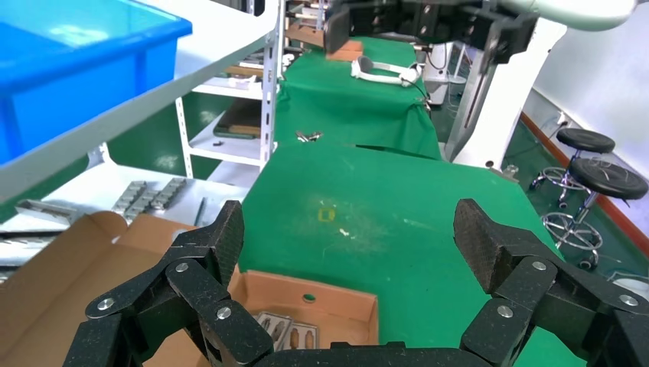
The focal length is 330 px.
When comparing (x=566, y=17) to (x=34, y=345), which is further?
(x=566, y=17)

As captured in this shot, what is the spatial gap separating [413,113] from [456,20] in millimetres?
1087

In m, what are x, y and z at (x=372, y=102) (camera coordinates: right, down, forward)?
(0.181, -0.331, 1.286)

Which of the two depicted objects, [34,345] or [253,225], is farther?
[253,225]

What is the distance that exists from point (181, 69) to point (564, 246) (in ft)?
7.23

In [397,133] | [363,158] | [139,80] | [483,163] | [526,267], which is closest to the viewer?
[526,267]

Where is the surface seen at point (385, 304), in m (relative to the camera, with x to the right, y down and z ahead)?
(0.086, 0.168, 0.475)

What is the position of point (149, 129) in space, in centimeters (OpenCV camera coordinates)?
(-128.2, -42.4, 241.5)

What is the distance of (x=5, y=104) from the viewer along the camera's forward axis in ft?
0.62

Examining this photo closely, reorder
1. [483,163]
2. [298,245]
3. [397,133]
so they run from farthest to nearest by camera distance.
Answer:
[483,163], [397,133], [298,245]

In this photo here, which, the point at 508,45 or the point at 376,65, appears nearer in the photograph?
the point at 508,45

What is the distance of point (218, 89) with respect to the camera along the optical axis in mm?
1452

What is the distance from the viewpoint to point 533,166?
2.70m

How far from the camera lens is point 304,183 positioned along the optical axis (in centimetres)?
70.6

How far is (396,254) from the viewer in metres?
0.56

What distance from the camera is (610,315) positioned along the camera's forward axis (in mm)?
90

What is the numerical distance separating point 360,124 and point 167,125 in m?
1.78

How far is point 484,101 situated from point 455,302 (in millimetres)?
1520

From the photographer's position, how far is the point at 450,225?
64.2 cm

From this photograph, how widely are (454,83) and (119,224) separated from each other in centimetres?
453.7

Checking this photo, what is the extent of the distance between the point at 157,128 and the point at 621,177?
2.84 metres

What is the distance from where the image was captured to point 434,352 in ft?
0.24

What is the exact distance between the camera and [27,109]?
0.20m
